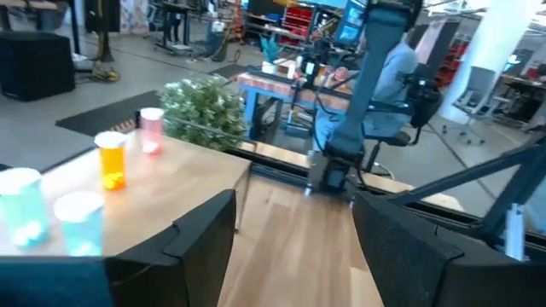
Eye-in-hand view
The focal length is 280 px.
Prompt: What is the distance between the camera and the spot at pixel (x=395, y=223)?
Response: Roughly 0.078 m from the viewpoint.

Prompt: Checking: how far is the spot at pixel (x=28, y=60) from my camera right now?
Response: Looks like 2.488 m.

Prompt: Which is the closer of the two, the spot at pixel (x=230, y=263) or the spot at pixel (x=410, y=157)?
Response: That would be the spot at pixel (x=230, y=263).

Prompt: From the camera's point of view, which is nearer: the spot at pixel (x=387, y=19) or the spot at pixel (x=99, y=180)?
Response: The spot at pixel (x=99, y=180) is closer to the camera.

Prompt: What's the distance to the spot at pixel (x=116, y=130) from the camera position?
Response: It's 2.440 m away.

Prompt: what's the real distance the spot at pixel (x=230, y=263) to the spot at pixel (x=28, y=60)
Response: Around 3.165 m.

